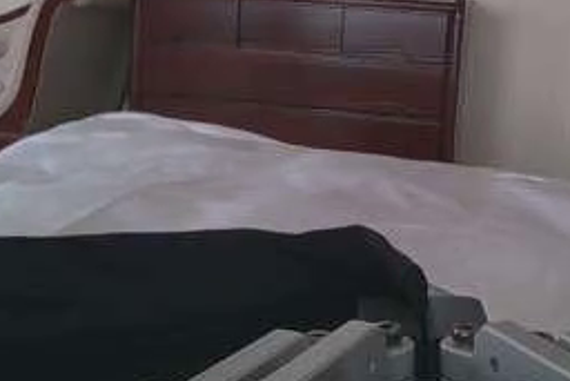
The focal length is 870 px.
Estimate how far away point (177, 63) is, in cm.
303.6
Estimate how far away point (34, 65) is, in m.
2.843
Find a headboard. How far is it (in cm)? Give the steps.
Location: (306, 65)
Opposite edges: (131, 50), (457, 77)
Span in the image = sqrt((457 - 131)^2 + (77 - 50)^2) = 327 px
True span ≈ 114.2 cm
Depth = focal length * true span / span in the image = 870 * 114.2 / 327 = 303.8 cm
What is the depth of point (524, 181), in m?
1.334
